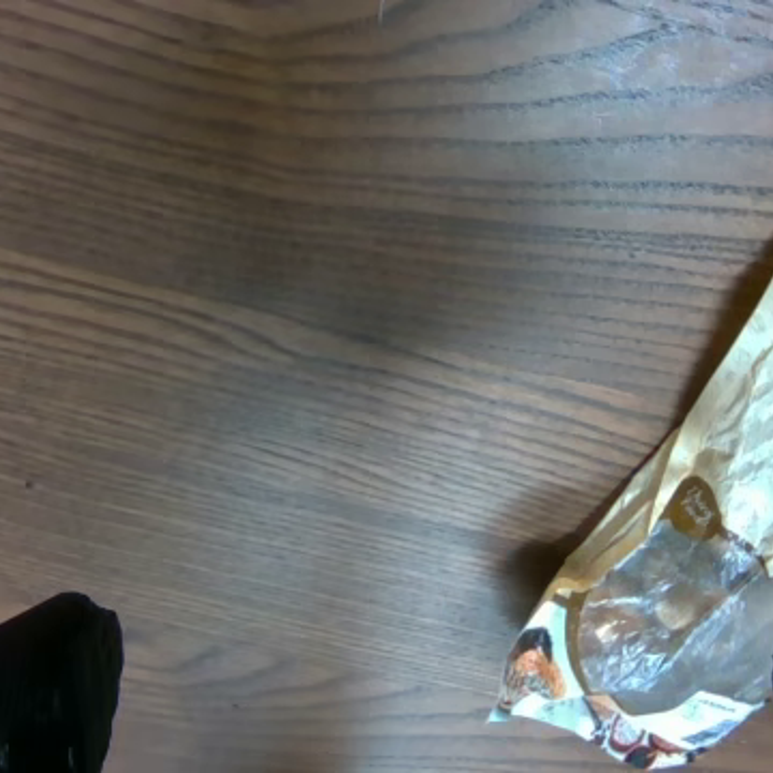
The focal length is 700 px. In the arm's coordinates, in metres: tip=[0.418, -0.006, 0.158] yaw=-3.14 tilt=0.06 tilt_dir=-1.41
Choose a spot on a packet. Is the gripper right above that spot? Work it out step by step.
Packet: at (765, 522)
Spot straight below the gripper: (444, 304)
Gap right in the picture ≈ 0.128 m
Gap up in the picture ≈ -0.085 m
Picture right, in the arm's axes = (cos(yaw), sin(yaw)) = (cos(-3.14), sin(-3.14)) = (-1.000, -0.002)
Picture up, in the arm's axes = (-sin(yaw), cos(yaw)) = (0.002, -1.000)
Move = gap right · picture right + gap up · picture up = 0.128 · (-1.000, -0.002) + (-0.085) · (0.002, -1.000) = (-0.128, 0.085) m
Goal = tip + move = (0.418, -0.006) + (-0.128, 0.085) = (0.290, 0.079) m
Distance to move = √((-0.128)² + 0.085²) = 0.154 m
Lined up (within 0.02 m)? 0.154 ≥ 0.02, so no
